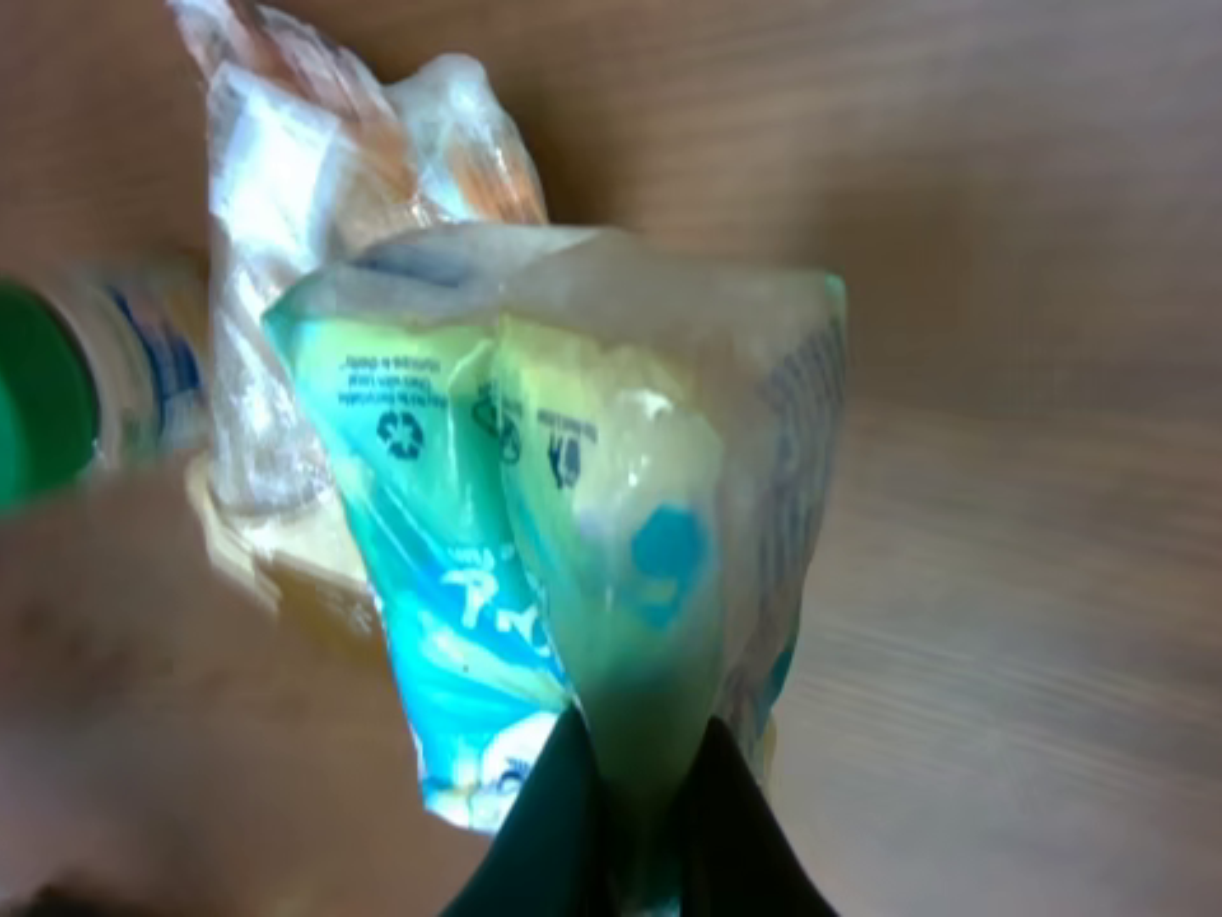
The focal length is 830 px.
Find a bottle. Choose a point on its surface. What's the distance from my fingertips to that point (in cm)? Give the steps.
Where the fingertips would meet: at (653, 758), depth ≈ 9.5 cm
Bottle: at (36, 380), depth ≈ 22.4 cm
Ahead = object depth − fingertip depth = 22.4 − 9.5 = 12.9 cm
Right of the fingertips ≈ -16.9 cm
Down from the fingertips ≈ -5.5 cm
Straight-line distance = √(ahead² + right² + down²) = √(12.9² + (-16.9)² + (-5.5)²) = 22.0 cm
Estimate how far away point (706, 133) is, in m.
0.206
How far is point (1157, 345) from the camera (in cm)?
18.2
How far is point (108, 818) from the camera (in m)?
0.462
